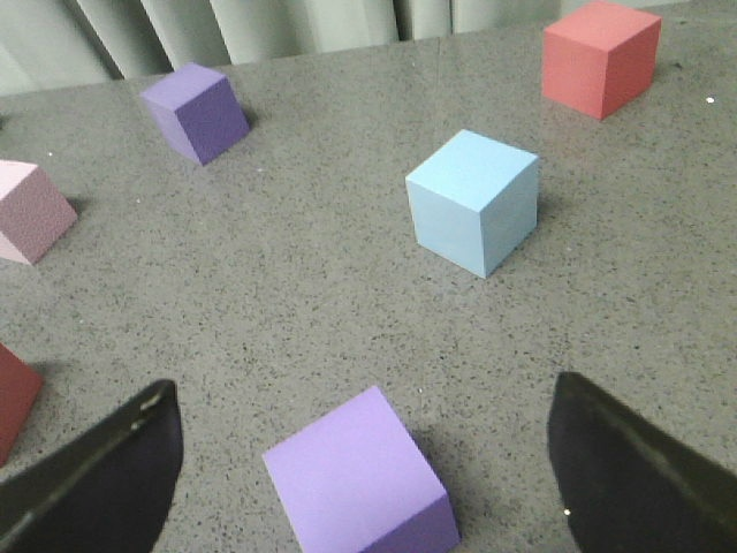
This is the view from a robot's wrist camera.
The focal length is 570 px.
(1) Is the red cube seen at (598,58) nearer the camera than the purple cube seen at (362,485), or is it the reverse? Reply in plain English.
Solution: Between the red cube seen at (598,58) and the purple cube seen at (362,485), the lens is nearest to the purple cube.
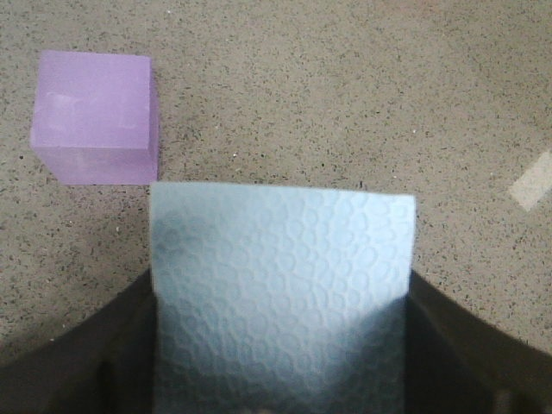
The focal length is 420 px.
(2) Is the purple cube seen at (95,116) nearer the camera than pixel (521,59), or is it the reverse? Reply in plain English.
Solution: Between the purple cube seen at (95,116) and pixel (521,59), the lens is nearest to the purple cube seen at (95,116).
